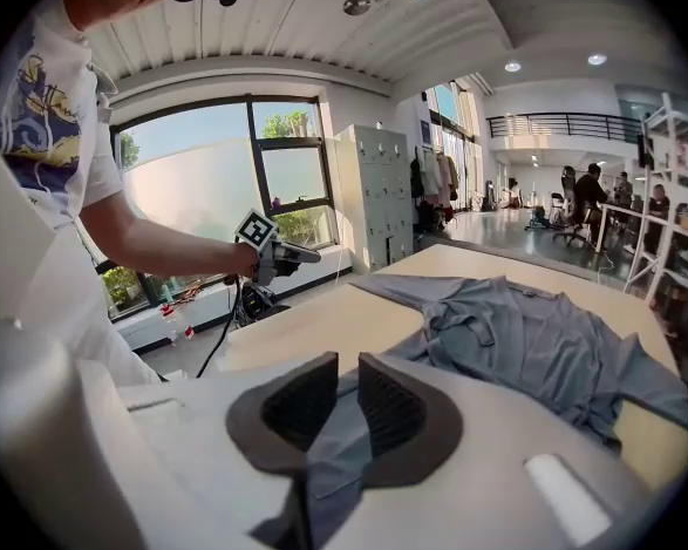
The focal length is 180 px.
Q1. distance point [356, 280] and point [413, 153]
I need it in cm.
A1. About 310 centimetres, straight-line.

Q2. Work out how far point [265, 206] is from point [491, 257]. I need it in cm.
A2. approx 221 centimetres

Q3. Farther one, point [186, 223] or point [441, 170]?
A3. Point [441, 170] lies farther out.

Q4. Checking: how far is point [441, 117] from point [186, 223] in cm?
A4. That's roughly 573 centimetres.

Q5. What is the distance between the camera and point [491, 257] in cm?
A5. The camera is 63 centimetres from point [491, 257].

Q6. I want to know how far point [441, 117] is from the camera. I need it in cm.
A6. Estimated at 320 centimetres.

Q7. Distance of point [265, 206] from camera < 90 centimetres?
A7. no

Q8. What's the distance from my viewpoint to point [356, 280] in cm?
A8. Roughly 62 centimetres from the viewpoint.

